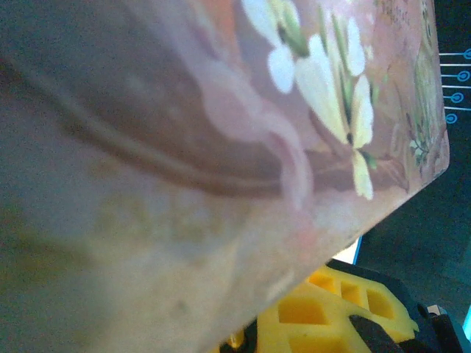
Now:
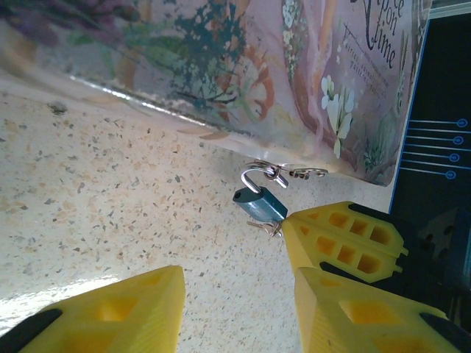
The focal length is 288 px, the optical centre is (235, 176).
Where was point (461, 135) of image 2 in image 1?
[467, 69]
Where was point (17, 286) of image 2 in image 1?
out of view
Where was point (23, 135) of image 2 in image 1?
out of view
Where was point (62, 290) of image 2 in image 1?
out of view
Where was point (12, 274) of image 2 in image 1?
out of view
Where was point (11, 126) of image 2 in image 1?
out of view
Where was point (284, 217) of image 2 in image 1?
moved
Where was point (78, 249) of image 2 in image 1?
out of view
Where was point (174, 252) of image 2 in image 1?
out of view
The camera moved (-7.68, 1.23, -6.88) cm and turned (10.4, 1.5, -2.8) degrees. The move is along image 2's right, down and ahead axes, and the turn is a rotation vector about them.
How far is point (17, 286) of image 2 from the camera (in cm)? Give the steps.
Same point in image 1: out of view, so can't triangulate
Depth by eye ≈ 11.6 cm
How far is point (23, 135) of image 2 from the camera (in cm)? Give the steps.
Same point in image 1: out of view, so can't triangulate
Depth by eye ≈ 10.9 cm
